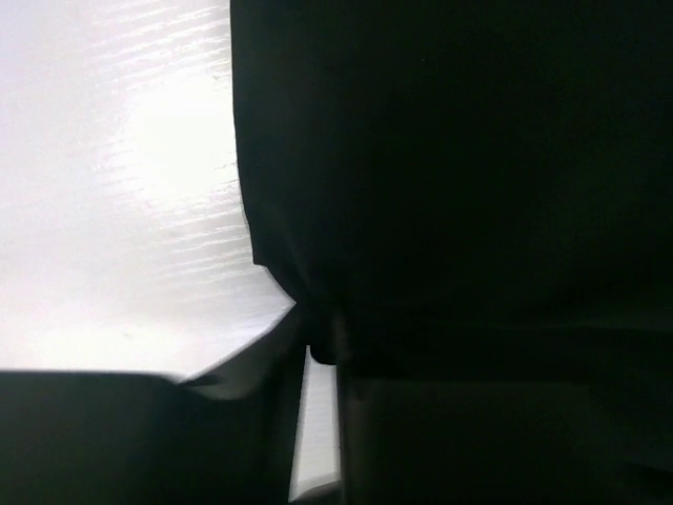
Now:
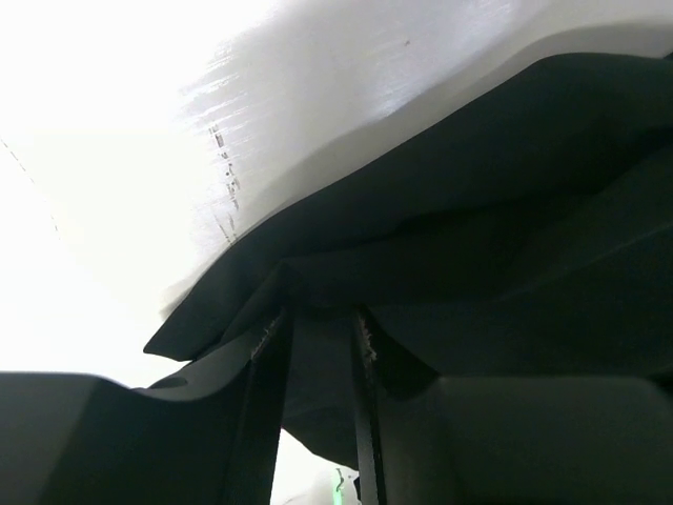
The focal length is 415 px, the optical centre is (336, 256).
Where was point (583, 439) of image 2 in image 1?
on the gripper
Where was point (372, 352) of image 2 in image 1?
on the gripper
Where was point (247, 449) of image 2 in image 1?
on the gripper
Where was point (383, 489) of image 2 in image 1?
on the gripper
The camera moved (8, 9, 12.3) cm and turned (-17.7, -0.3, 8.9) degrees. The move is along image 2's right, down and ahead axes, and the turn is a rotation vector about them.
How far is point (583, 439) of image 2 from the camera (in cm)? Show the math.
Match in image 1: it moves with the camera, so can't triangulate
Estimated depth: about 3.1 cm
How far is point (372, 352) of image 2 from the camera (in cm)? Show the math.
Match in image 1: it moves with the camera, so can't triangulate
Estimated depth: about 9.3 cm
